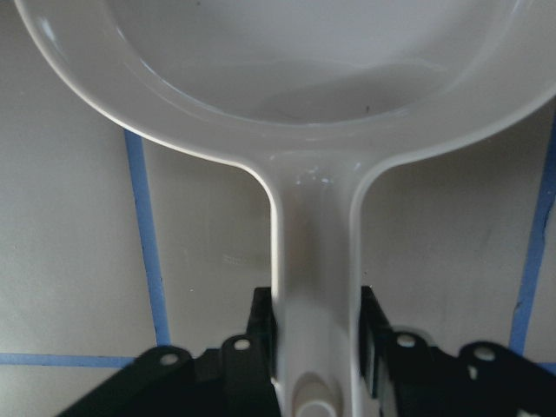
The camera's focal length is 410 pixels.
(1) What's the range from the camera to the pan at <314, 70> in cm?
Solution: 19.8 centimetres
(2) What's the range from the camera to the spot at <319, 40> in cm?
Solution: 19.4 centimetres
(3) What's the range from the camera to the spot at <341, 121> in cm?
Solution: 20.2 centimetres
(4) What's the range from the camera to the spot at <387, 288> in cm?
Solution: 25.7 centimetres
